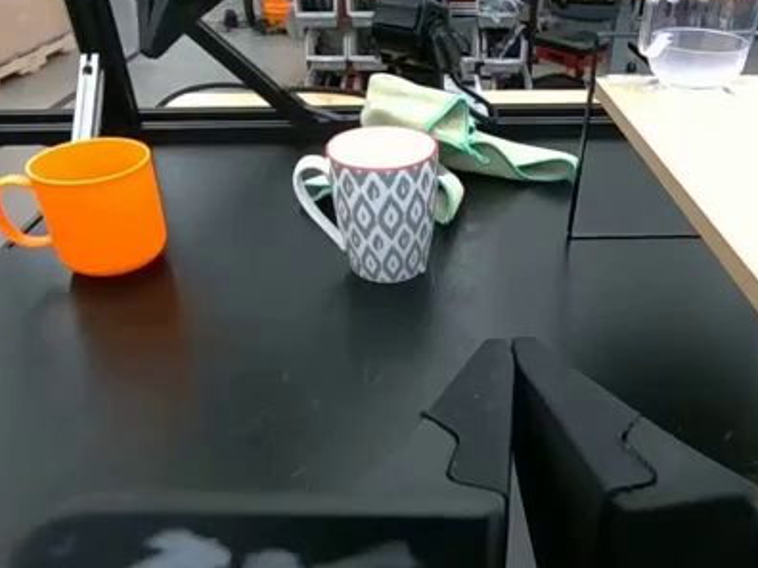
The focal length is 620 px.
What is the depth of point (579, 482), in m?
0.064
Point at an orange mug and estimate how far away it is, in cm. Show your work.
Location: (106, 159)
Edge pixels: (63, 146), (89, 273)
Size in the image = sqrt((89 - 63)**2 + (273 - 146)**2) = 130 px
Actual size ~ 10.4 cm
Depth = focal length * actual size / size in the image = 620 * 10.4 / 130 = 49.6 cm
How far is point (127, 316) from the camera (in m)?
0.459
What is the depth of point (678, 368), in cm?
42.0
